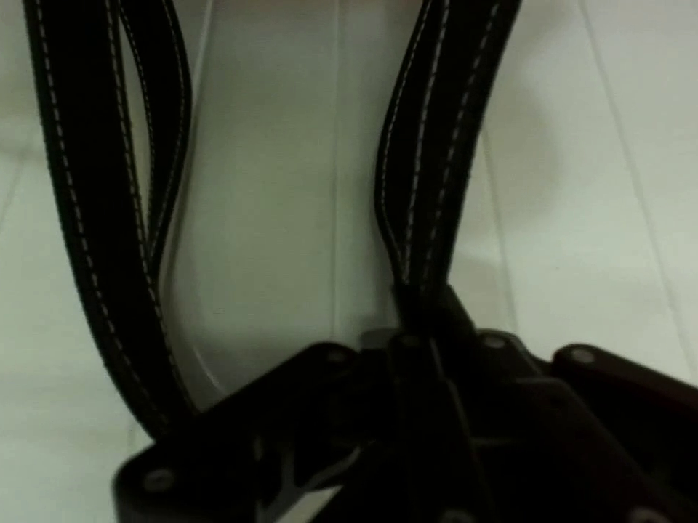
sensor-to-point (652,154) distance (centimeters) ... 31.8
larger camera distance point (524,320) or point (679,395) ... point (524,320)
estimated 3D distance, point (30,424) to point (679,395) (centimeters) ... 22.8
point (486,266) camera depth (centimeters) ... 27.2
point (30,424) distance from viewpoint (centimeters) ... 21.5
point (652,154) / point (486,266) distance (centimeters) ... 13.3
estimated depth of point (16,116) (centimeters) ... 28.8
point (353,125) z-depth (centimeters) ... 30.5
